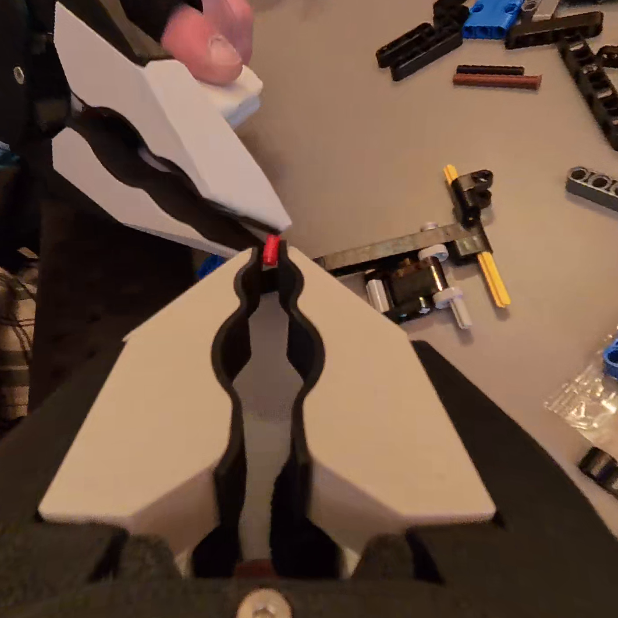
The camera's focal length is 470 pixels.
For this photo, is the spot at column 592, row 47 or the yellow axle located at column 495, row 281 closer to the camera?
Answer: the yellow axle located at column 495, row 281
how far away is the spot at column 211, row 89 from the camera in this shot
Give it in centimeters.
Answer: about 16.6 centimeters
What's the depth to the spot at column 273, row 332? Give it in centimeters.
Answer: about 21.5 centimeters
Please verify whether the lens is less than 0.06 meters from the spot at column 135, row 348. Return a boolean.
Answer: false
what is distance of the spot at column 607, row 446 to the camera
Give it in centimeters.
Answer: about 15.4 centimeters
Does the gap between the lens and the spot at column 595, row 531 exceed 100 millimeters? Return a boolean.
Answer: false
